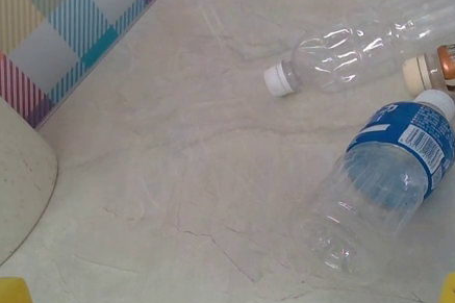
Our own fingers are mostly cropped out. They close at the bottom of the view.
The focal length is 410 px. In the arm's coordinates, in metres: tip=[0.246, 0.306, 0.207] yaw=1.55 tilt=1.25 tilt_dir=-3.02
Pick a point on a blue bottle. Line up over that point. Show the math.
Blue bottle: at (388, 167)
Going straight down, the gripper lands: below the image
Gap right in the image ≈ 0.048 m
Gap up in the image ≈ 0.121 m
Image right, in the arm's axes = (cos(yaw), sin(yaw)) = (cos(1.55), sin(1.55)) = (0.021, 1.000)
Image up, in the arm's axes = (-sin(yaw), cos(yaw)) = (-1.000, 0.021)
Move = gap right × image right + gap up × image up = 0.048 × (0.021, 1.000) + 0.121 × (-1.000, 0.021) = (-0.120, 0.051) m
New position = tip + move = (0.246, 0.306) + (-0.120, 0.051) = (0.126, 0.357) m
Distance to move = √((-0.120)² + 0.051²) = 0.130 m
Lined up before moving (within 0.02 m)? 0.130 ≥ 0.02, so no
